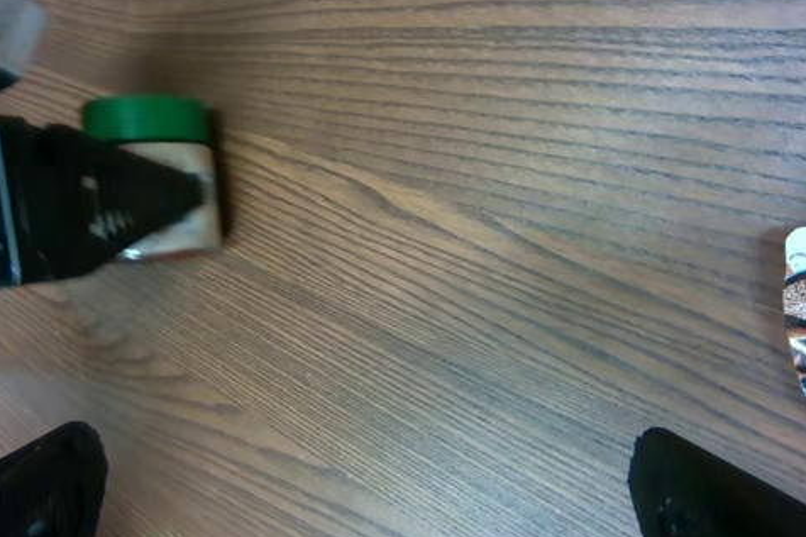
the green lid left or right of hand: left
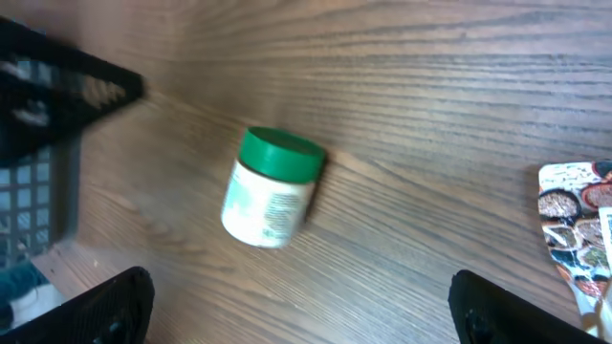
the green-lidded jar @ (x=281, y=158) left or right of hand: left
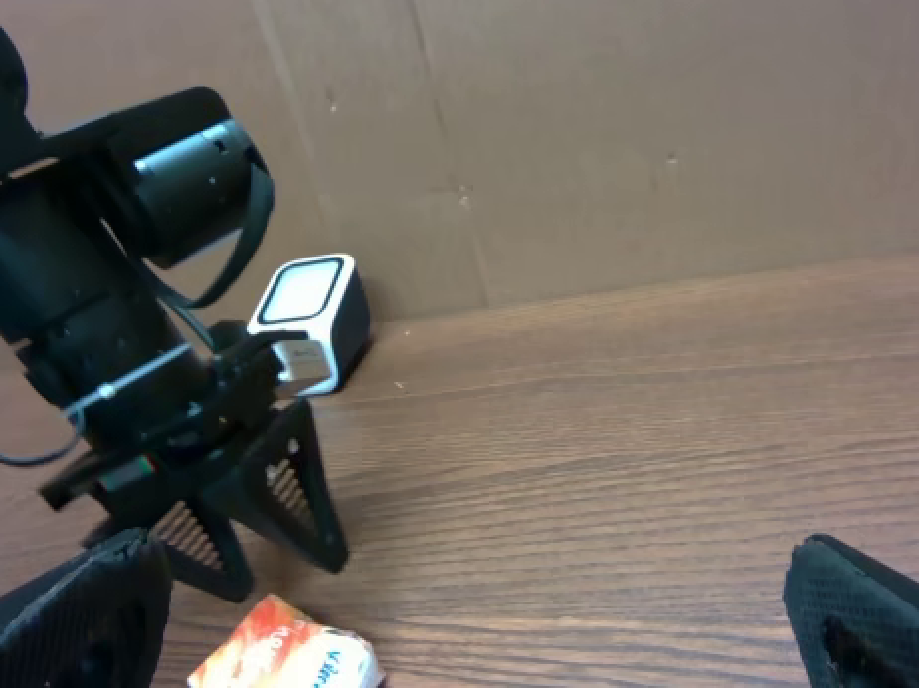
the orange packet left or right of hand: left
